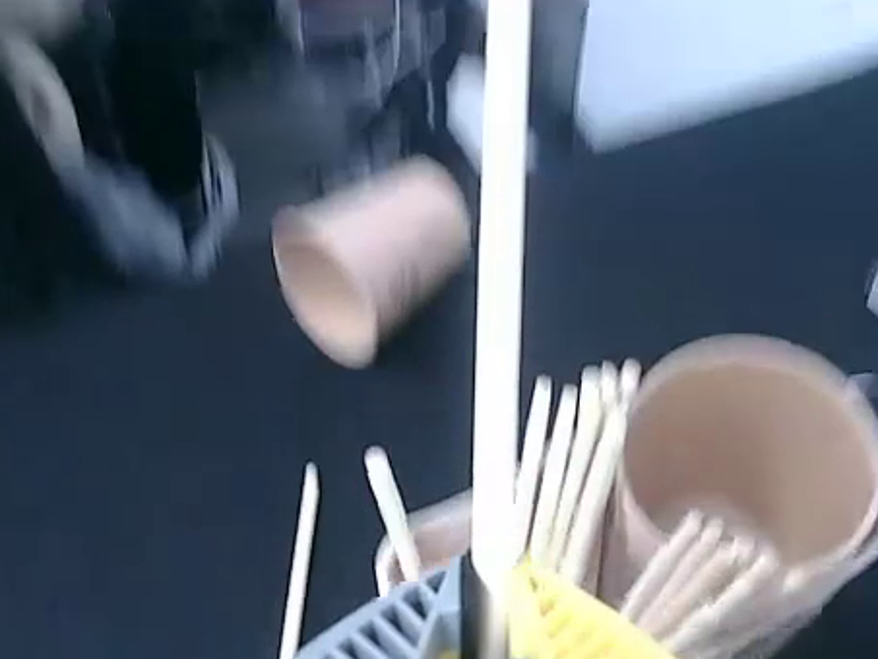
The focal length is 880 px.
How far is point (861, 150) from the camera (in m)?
0.58
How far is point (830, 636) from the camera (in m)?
0.41
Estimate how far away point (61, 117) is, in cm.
77.2
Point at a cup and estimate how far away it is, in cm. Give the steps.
Position in the image: (369, 252)
Opposite edges: (350, 189), (403, 322)
Span in pixels = √((403 − 350)² + (322 − 189)²) = 143 px
Actual span ≈ 7.9 cm
Depth = focal length × actual span ÷ span in pixels = 880 × 7.9 ÷ 143 = 48.6 cm
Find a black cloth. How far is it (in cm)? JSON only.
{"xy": [113, 452], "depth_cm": 45.0}
